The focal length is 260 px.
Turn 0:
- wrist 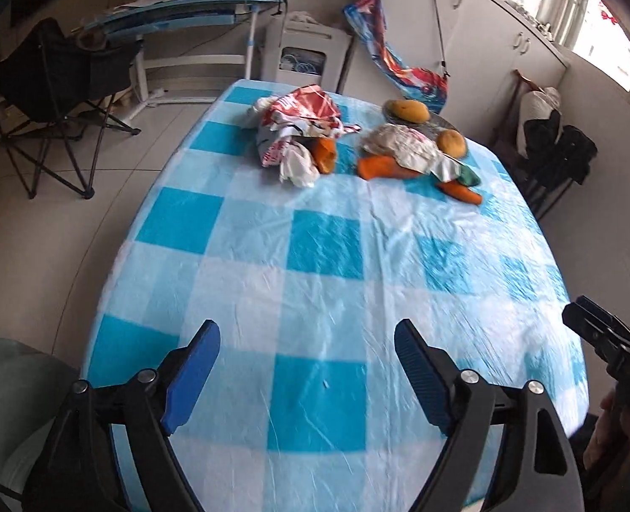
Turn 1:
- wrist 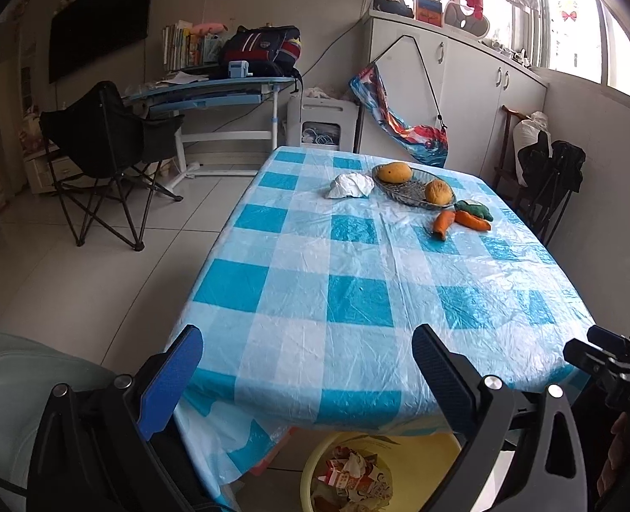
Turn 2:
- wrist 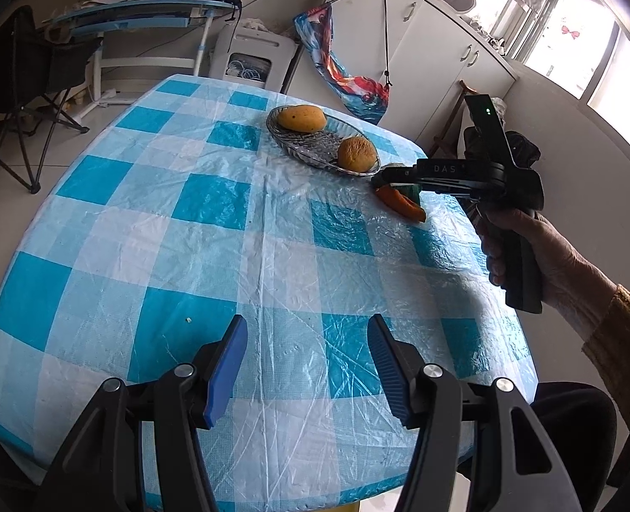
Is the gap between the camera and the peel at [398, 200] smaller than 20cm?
no
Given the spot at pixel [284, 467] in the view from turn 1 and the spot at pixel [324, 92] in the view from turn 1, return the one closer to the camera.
The spot at pixel [284, 467] in the view from turn 1 is nearer.
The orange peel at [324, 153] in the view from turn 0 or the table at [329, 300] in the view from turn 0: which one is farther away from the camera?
Probably the orange peel.
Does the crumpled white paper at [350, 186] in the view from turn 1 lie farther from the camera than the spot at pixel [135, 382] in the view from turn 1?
yes
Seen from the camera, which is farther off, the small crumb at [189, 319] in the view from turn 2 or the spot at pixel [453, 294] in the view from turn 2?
The spot at pixel [453, 294] in the view from turn 2 is farther.
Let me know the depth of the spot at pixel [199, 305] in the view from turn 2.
I'd estimate 13.3cm.
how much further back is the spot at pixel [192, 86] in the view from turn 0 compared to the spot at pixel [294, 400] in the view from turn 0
About 99.8cm.
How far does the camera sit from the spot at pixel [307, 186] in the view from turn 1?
38.3cm.
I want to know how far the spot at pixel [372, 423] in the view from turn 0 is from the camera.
I'd say 12.3cm.
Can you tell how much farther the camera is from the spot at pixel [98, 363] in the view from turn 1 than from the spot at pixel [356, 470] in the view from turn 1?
The spot at pixel [98, 363] in the view from turn 1 is 17.9cm farther back.
